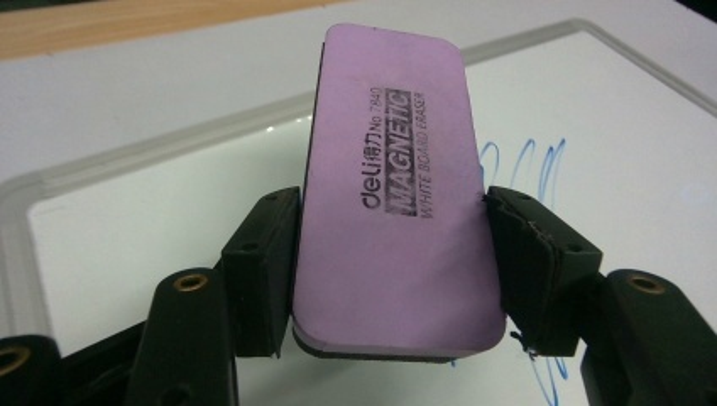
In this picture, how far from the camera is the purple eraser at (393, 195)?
Approximately 96mm.

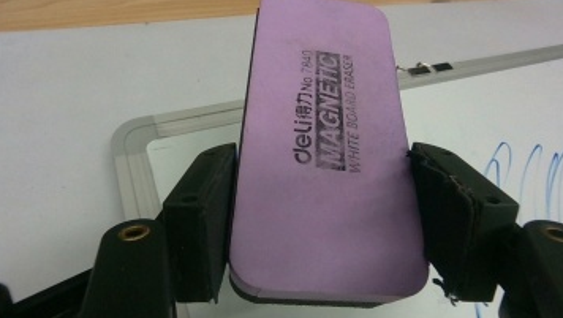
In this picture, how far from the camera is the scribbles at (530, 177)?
Approximately 226mm.

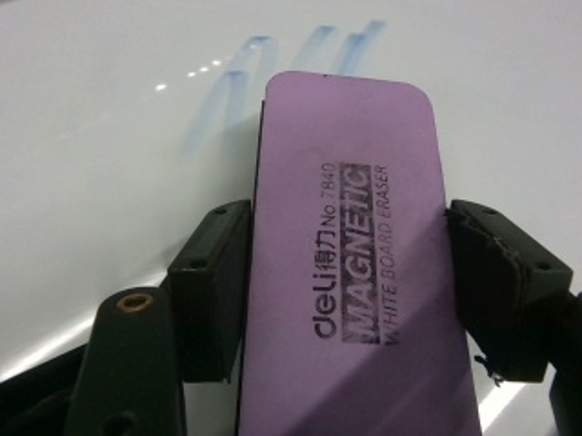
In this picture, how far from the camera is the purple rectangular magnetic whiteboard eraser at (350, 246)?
Approximately 86mm.

